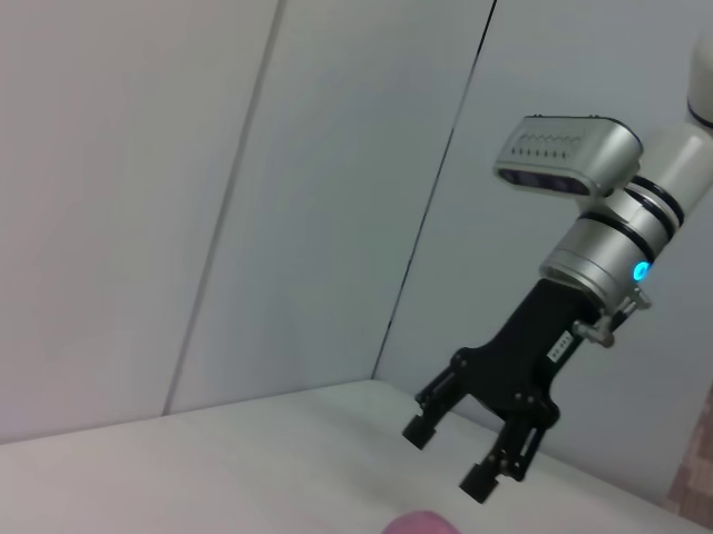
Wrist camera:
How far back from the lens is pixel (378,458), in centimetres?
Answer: 65.2
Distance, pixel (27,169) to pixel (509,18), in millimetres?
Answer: 652
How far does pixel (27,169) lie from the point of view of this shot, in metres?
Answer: 0.424
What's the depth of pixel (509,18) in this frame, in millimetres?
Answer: 868
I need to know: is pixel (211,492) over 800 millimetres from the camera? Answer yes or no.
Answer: no
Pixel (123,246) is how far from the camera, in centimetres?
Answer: 50.3
